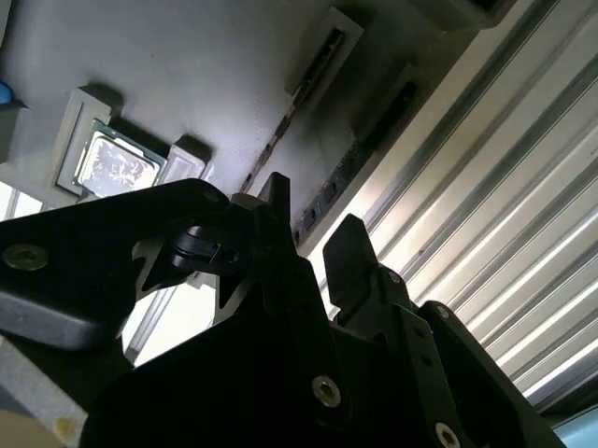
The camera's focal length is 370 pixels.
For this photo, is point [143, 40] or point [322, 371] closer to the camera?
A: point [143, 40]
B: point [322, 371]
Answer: B
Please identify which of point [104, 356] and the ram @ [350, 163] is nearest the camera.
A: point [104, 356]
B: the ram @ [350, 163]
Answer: A
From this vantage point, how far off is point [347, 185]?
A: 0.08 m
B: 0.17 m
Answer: B
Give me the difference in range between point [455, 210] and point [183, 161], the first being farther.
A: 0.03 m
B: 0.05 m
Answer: A
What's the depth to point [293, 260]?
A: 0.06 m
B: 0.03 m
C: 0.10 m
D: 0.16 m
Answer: C
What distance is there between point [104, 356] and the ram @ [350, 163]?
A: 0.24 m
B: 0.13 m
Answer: B
